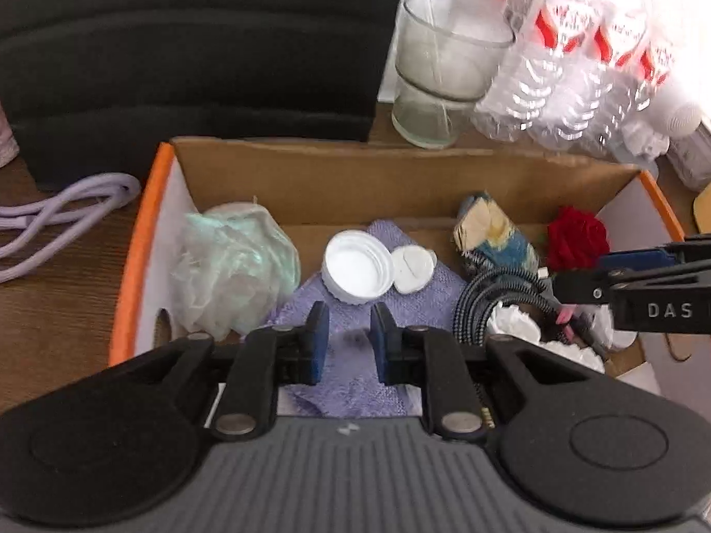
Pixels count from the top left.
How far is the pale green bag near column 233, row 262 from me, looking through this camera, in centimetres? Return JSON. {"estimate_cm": 15.5}
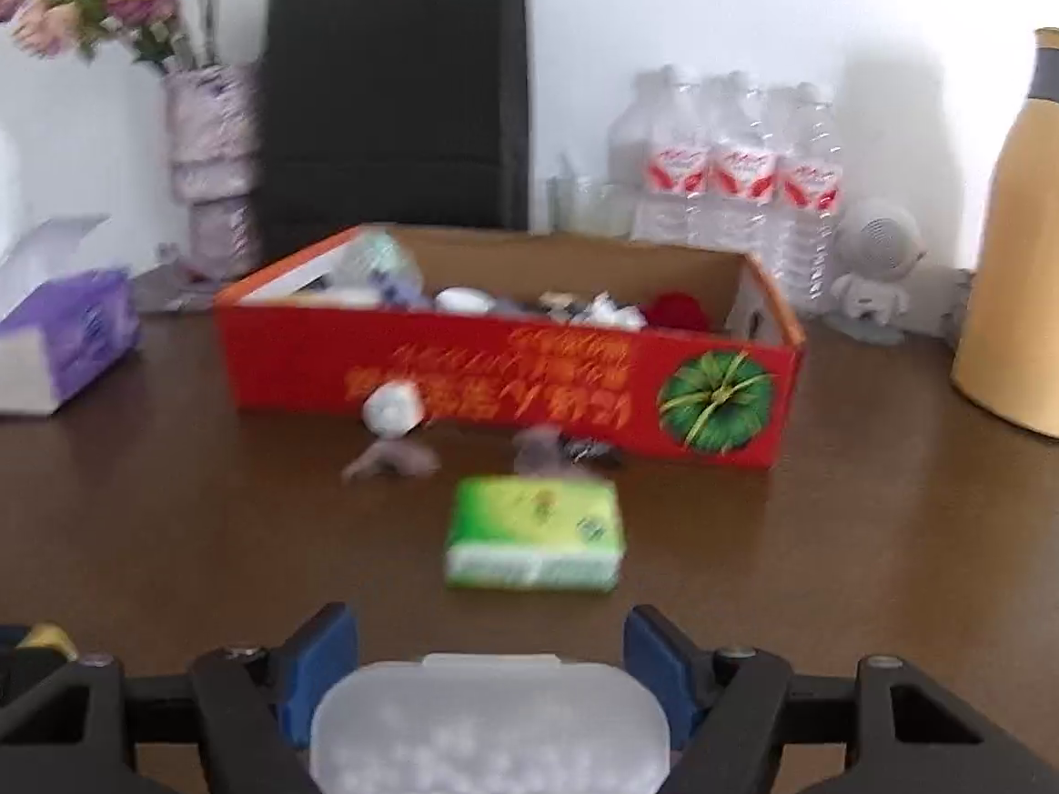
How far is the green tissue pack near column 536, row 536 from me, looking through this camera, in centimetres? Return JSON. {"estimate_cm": 26.1}
